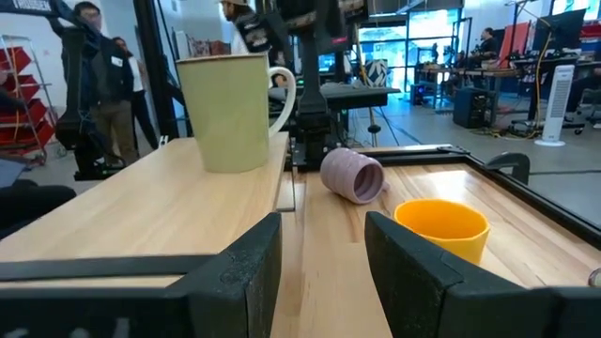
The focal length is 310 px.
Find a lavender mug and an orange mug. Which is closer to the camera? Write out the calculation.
Lavender mug: at (351, 173), depth ≈ 53.8 cm
Orange mug: at (441, 220), depth ≈ 34.8 cm
Comparison: 34.8 < 53.8
Answer: orange mug
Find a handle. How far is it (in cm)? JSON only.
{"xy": [280, 70], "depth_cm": 34.5}
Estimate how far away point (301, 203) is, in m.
0.599
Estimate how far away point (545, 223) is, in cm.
47.3
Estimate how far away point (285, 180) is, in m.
0.715
